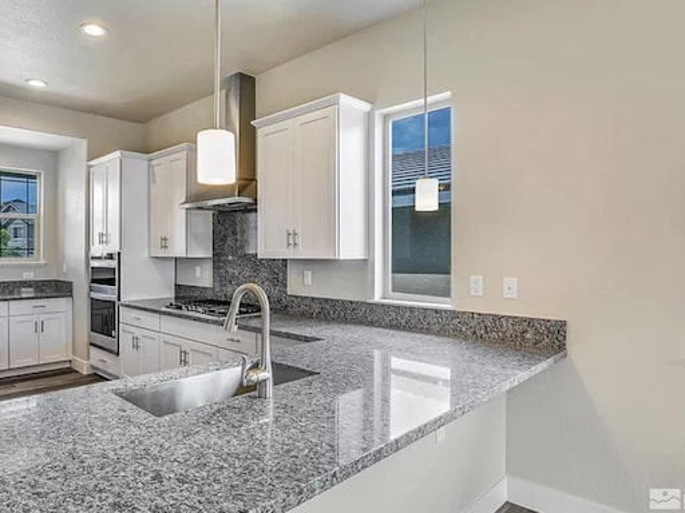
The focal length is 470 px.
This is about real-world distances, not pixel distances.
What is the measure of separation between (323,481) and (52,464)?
23.9 inches

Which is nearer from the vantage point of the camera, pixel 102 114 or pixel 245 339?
pixel 245 339

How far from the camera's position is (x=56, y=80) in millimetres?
4012

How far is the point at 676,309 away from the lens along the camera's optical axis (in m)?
2.13

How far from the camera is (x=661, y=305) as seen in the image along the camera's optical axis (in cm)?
216

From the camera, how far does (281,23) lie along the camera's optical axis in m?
3.12

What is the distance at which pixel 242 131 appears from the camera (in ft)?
12.9

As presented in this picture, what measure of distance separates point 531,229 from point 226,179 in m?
1.61

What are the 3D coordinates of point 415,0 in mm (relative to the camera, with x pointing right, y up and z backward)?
(429, 1526, -2857)

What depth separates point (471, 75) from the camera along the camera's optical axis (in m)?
2.74

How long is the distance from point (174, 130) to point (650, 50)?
4.20m

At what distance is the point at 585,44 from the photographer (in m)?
2.36

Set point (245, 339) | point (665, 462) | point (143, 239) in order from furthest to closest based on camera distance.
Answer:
point (143, 239), point (245, 339), point (665, 462)

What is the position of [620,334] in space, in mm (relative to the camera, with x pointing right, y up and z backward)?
(1268, -360, -2269)

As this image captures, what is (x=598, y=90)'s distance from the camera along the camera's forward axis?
2.32 metres

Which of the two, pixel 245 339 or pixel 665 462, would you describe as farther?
pixel 245 339

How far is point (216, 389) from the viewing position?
74.3 inches

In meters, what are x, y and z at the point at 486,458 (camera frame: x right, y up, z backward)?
(0.73, -1.03, -2.47)

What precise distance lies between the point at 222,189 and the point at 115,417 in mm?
2750

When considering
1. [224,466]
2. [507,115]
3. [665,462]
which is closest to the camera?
[224,466]

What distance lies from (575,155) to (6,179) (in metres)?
6.06

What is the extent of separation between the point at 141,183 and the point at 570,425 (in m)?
4.24

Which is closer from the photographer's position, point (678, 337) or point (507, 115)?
point (678, 337)
